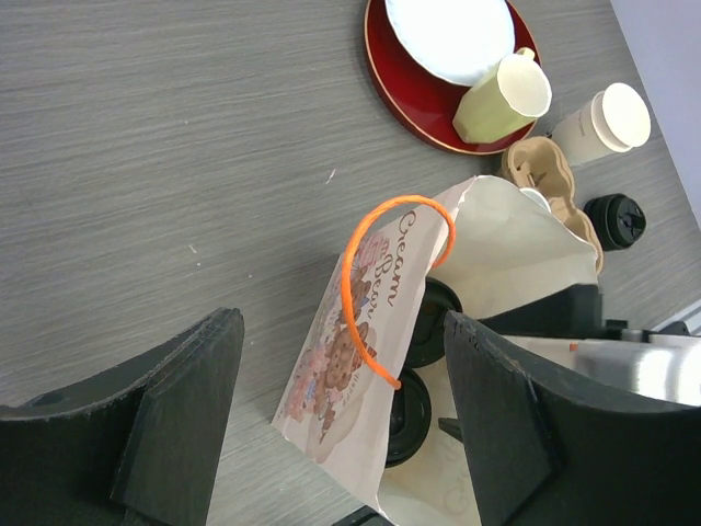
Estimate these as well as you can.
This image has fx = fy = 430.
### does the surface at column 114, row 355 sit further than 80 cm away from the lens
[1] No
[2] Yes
1

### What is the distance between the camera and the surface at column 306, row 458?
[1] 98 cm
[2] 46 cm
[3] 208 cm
2

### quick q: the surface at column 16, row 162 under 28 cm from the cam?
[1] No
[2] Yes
1

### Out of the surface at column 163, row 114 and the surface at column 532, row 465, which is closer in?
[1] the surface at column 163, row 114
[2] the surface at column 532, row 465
2

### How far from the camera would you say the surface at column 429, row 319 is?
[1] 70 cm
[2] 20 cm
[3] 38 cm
3

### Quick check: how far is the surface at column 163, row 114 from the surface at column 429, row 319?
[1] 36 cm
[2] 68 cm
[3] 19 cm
1

